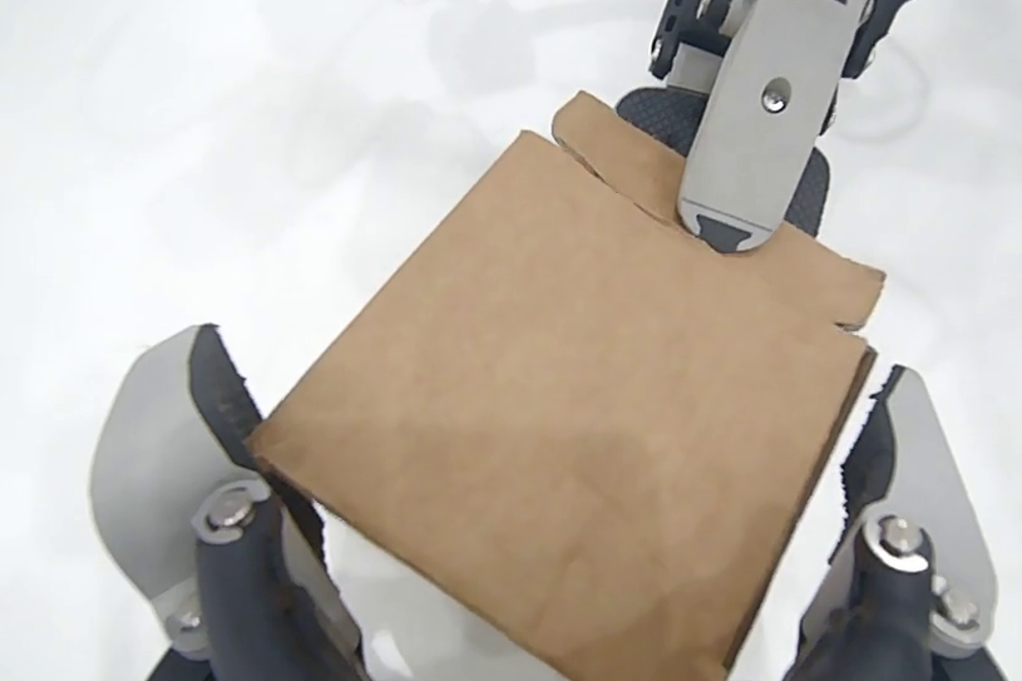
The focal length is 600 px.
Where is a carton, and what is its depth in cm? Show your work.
Position in the image: (566, 435)
Endpoints: (407, 259), (795, 523)
Apparent size = √((795 - 407)² + (523 - 259)²) = 469 px
Real size ≈ 7.9 cm
Distance from the camera = focal length × real size / apparent size = 600 × 7.9 / 469 = 10.1 cm
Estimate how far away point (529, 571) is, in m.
0.085
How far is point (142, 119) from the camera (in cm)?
19.8
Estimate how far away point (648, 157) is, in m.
0.130
